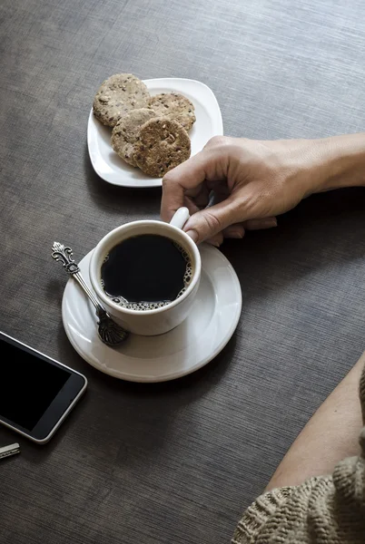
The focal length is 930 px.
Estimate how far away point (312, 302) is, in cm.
78.0
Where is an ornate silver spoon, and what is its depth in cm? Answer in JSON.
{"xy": [102, 314], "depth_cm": 75.5}
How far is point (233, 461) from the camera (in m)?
0.715
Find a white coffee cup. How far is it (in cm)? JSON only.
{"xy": [160, 314], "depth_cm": 70.2}
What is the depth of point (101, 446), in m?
0.724
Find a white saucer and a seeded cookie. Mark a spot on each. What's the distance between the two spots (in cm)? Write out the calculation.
White saucer: at (169, 344), depth ≈ 74.6 cm
Seeded cookie: at (162, 146), depth ≈ 81.9 cm
Offset across the image ≈ 17.0 cm
Depth offset = 81.9 − 74.6 = 7.3 cm
Distance = √(offset across the image² + depth offset²) = √(17.0² + 7.3²) = 18.5 cm
